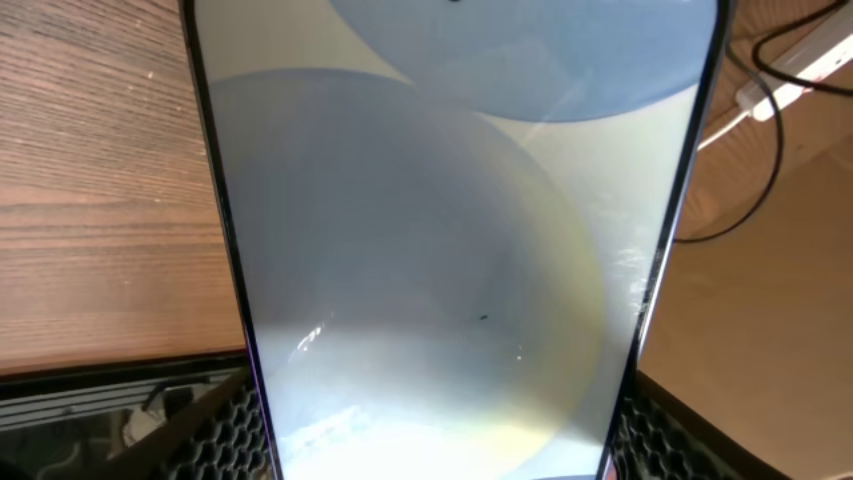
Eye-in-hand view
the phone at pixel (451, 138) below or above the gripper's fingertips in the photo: above
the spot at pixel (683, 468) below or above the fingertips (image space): below
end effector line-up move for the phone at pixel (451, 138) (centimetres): right: 0.5 / up: 5.7
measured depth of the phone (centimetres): 6.6
